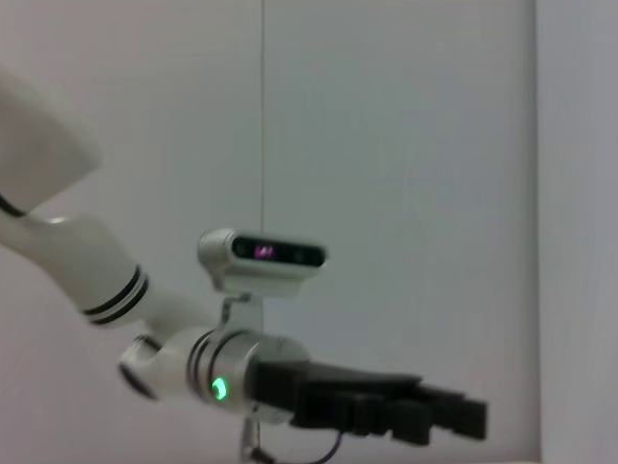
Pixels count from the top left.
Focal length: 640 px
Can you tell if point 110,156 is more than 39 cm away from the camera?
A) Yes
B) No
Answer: A
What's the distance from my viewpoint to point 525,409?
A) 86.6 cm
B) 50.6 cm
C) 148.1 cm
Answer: A
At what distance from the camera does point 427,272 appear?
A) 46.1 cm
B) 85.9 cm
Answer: B
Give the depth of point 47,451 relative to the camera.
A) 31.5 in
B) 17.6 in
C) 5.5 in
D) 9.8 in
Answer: A
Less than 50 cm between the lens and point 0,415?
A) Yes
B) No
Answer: B
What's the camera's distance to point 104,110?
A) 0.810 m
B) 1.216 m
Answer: A
